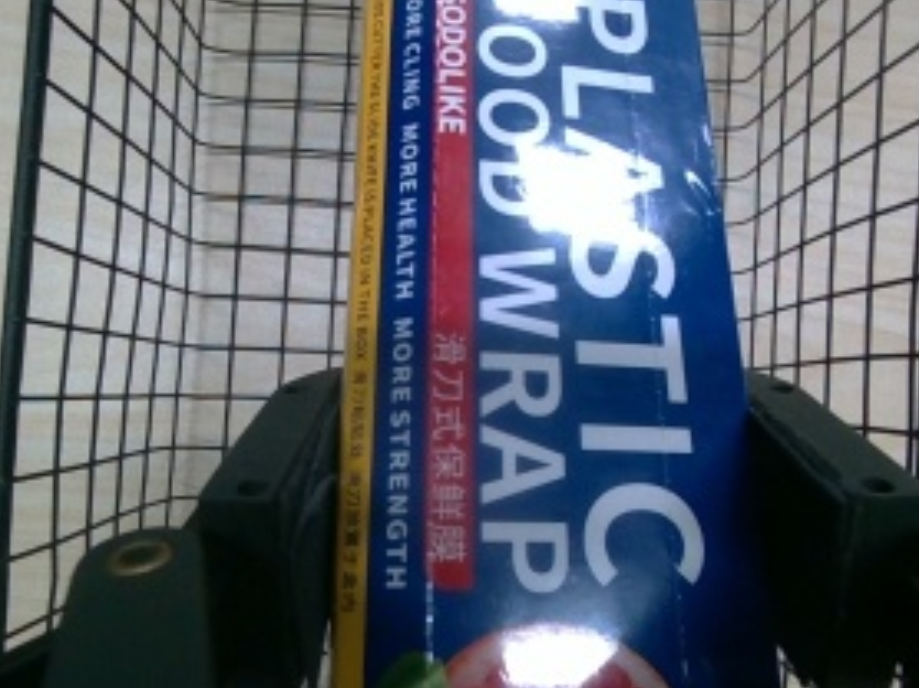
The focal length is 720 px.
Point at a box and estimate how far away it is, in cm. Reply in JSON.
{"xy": [553, 646], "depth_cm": 6.7}
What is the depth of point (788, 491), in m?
0.07
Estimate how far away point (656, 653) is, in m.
0.07
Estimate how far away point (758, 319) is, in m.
0.20
